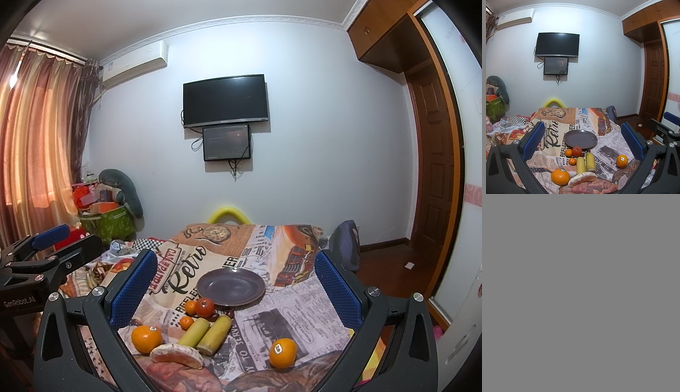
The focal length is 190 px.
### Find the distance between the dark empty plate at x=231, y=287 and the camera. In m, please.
0.51 metres

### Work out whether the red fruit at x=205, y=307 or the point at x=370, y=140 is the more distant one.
the point at x=370, y=140

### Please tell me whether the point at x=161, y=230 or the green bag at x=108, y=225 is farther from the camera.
the point at x=161, y=230

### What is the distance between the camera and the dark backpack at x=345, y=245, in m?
1.34 metres

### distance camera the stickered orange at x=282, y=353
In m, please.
0.23 metres

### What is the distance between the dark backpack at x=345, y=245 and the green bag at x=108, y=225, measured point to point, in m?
2.05 metres

